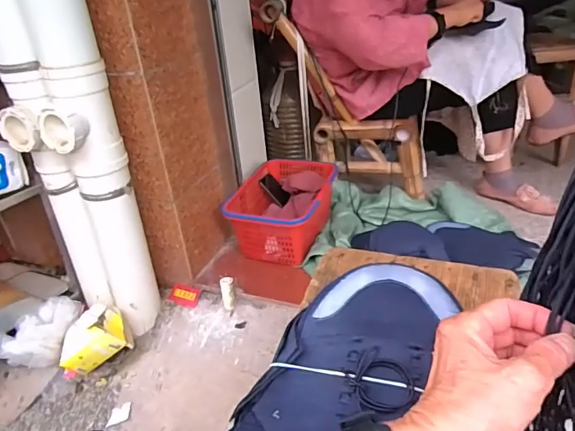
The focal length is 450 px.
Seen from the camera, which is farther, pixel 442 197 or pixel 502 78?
pixel 442 197

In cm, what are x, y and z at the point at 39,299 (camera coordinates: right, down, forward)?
(-58.0, 19.7, 104.9)

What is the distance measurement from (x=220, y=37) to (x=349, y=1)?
31.4cm

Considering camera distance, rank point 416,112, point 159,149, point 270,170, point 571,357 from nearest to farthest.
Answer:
point 571,357, point 159,149, point 416,112, point 270,170

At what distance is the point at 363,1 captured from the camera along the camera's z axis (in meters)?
1.04

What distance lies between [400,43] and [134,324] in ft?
2.98

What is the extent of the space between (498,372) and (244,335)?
83.7 centimetres

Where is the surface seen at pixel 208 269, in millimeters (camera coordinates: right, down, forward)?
(-211, 143, 1201)

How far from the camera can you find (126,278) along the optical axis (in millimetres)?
1066

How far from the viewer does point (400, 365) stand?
39.3 cm

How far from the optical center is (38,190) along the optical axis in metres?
1.10

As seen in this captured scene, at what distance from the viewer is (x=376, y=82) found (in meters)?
1.19

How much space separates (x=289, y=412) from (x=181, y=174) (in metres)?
0.77

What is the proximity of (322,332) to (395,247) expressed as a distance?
0.68 meters

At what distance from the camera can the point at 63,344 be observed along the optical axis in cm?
104.2

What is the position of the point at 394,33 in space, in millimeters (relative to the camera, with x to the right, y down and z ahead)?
(242, -412, 1015)

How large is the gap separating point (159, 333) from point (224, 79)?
0.65 meters

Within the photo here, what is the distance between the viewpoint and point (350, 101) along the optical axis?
48.38 inches

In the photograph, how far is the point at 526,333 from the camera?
0.33m

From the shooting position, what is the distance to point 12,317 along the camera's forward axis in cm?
102.5

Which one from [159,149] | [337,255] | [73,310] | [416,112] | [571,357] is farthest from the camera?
[416,112]

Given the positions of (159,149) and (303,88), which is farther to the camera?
(303,88)

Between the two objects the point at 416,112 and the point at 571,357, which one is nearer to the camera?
the point at 571,357
